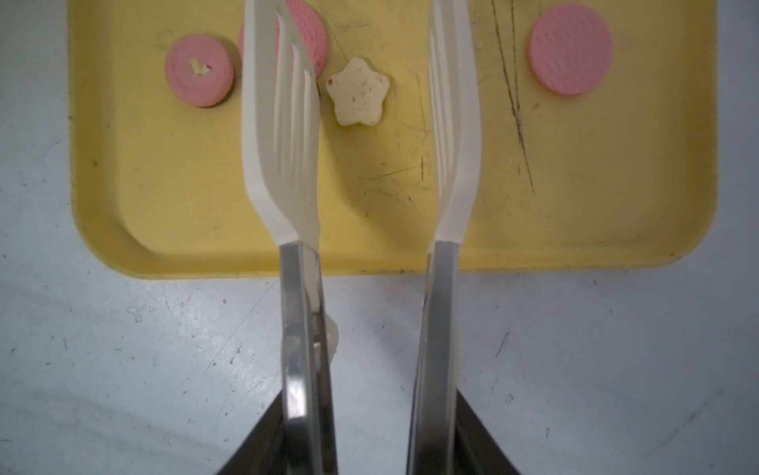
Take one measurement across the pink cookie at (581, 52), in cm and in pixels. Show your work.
Actual size ~ 4.4 cm
Endpoints: (530, 38), (611, 61)
Size in pixels = sqrt((611 - 530)**2 + (61 - 38)**2) = 84 px
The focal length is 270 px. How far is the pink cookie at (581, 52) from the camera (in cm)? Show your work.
Depth = focal length * actual size / size in pixels = 270 * 4.4 / 84 = 14.1 cm
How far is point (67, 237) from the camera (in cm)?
13.0
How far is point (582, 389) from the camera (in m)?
0.143
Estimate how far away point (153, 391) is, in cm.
13.2
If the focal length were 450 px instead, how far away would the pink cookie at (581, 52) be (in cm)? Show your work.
Depth = focal length * actual size / size in pixels = 450 * 4.4 / 84 = 23.6 cm
